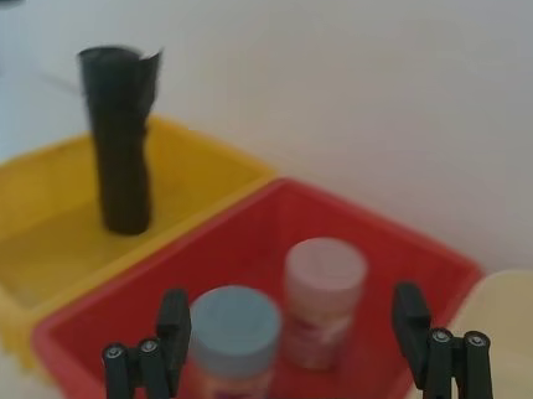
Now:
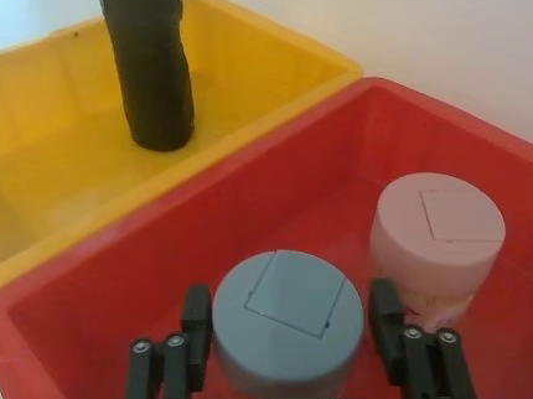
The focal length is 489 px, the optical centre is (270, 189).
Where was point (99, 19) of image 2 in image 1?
[78, 138]
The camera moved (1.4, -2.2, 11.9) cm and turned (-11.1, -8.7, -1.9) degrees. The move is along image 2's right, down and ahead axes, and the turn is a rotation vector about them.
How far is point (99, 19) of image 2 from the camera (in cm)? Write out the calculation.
Match in image 1: (78, 138)
Lens distortion: small
Corrected for the turn = (78, 138) rotated by (11.1, 8.7, 1.9) degrees = (157, 38)
Shift in x = 157 - 99 = 58 px
Pixels from centre = 157 - 270 = -113 px
Depth = (focal length · move right - pixels from centre · move ahead) / shift = (489 · 1.4 - (-113) · 11.9) / 58 = (684.6 - (-1344.7)) / 58 = 2029.3 / 58 = 35.0 cm
